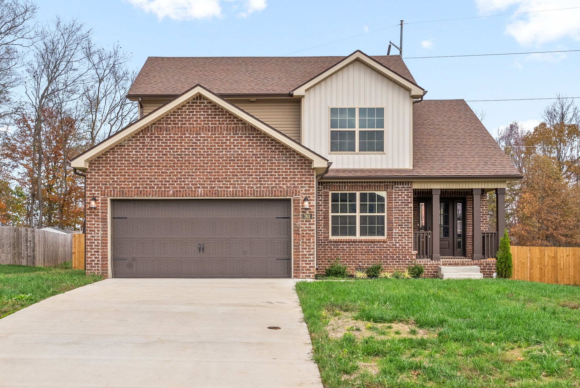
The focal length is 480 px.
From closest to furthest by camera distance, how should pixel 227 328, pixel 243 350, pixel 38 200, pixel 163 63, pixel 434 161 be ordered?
pixel 243 350
pixel 227 328
pixel 434 161
pixel 163 63
pixel 38 200

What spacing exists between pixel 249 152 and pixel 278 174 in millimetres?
1005

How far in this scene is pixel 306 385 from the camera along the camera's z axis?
5273mm

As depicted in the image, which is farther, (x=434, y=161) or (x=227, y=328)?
(x=434, y=161)

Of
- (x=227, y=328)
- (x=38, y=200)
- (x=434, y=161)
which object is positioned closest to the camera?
(x=227, y=328)

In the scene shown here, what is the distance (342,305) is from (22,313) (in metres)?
5.72

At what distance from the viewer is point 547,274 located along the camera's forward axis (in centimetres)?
1631

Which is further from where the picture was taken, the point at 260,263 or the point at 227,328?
the point at 260,263

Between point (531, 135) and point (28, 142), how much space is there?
33436mm

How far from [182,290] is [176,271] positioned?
7.92ft

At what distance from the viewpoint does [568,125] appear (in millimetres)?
33781

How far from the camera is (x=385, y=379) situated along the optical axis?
5238mm

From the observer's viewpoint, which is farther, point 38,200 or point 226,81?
point 38,200

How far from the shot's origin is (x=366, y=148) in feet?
52.6

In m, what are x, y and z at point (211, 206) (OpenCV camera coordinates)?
(-2.19, 0.34, 13.63)

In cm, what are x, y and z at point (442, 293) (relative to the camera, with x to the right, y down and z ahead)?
(330, 216, 1050)

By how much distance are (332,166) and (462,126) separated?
579cm

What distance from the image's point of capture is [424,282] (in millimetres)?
12508

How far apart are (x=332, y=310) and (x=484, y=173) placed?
30.1 ft

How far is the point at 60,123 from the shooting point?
94.2 ft

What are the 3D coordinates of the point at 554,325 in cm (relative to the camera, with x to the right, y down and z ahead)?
(409, 203, 750)

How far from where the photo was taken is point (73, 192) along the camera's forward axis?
29.4m

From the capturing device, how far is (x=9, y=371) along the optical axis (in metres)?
5.65
